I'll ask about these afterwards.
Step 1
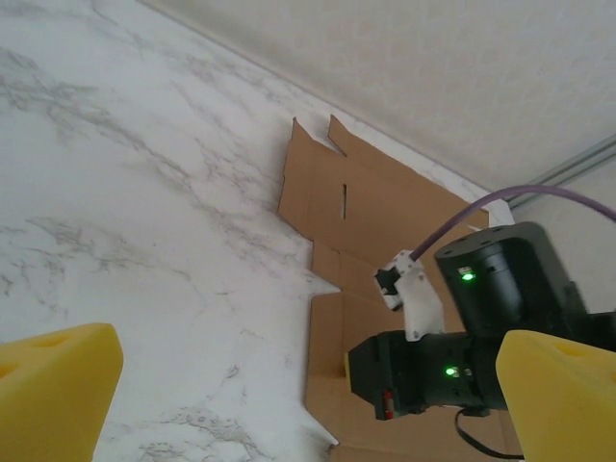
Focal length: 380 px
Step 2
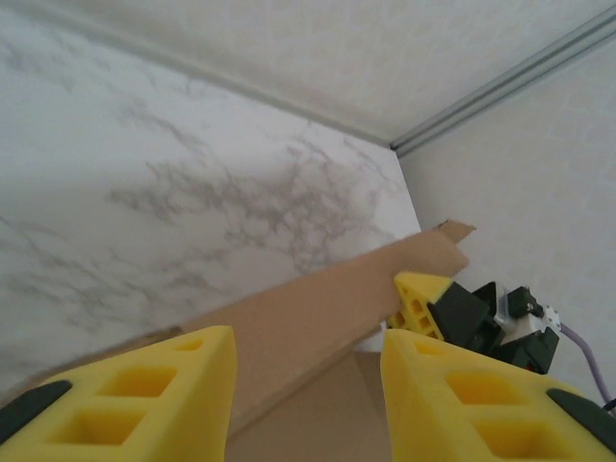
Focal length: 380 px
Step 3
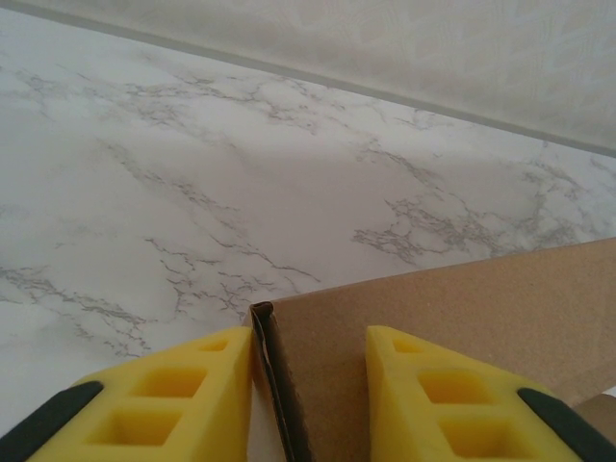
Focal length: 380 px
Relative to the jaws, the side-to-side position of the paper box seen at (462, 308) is 5.0 centimeters right.
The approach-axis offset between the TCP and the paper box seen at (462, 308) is 2.8 centimeters.
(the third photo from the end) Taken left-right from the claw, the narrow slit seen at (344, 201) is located 4.5 centimeters right.
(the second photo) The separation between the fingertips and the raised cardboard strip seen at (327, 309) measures 13.3 centimeters.
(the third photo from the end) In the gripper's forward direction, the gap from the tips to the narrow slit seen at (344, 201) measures 40.6 centimeters.
